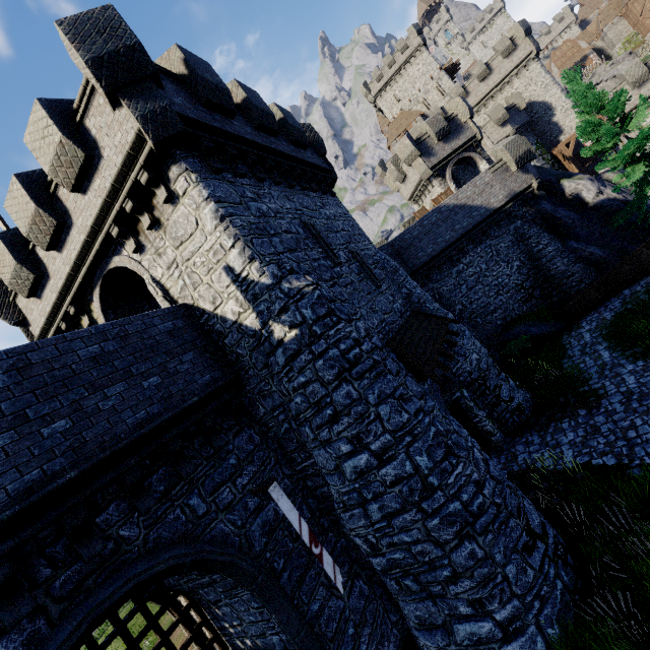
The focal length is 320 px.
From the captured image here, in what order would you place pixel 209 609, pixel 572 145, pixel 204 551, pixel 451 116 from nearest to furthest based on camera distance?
pixel 204 551 → pixel 209 609 → pixel 451 116 → pixel 572 145

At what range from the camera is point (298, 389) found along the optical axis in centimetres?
809

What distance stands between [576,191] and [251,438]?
85.0 feet

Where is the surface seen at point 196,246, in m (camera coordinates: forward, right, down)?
(8.56, -3.38, -2.07)

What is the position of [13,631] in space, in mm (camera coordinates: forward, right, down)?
(4473, -4284, 4214)

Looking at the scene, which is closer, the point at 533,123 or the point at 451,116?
the point at 451,116

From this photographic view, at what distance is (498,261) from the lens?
22125 mm

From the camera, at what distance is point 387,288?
45.2ft

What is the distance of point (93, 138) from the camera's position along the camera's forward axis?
8.41 metres

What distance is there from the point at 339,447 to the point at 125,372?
5.01 metres

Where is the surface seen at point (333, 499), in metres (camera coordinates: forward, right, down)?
(8.95, 0.24, 4.80)

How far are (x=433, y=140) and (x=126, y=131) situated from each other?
25025 millimetres

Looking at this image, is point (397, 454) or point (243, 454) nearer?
point (397, 454)

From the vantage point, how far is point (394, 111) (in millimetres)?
54656

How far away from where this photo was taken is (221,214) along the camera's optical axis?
8.09m

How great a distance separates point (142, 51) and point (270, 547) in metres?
12.0

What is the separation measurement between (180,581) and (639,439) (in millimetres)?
13042

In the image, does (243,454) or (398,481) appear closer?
(398,481)

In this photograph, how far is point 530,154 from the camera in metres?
21.4

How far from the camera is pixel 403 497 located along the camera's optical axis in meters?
7.05

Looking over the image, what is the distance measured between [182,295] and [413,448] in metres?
7.31

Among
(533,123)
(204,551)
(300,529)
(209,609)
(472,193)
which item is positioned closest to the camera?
(204,551)

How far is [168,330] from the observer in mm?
8320
